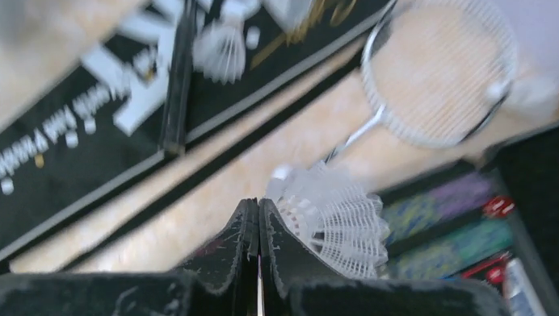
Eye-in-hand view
straight-line distance the surface at (462, 176) to the surface at (191, 85): 0.33 meters.
farther one between the surface at (81, 153) and the surface at (432, 90): The surface at (432, 90).
the surface at (191, 85) camera range: 0.41 meters.
distance from camera to the surface at (156, 210): 0.38 meters.
range the surface at (156, 210) to the surface at (519, 147): 0.41 meters.
the surface at (355, 160) z-depth: 0.44 meters.
the surface at (462, 176) distance to camera: 0.39 meters.
the surface at (519, 147) depth from viewpoint: 0.40 meters.
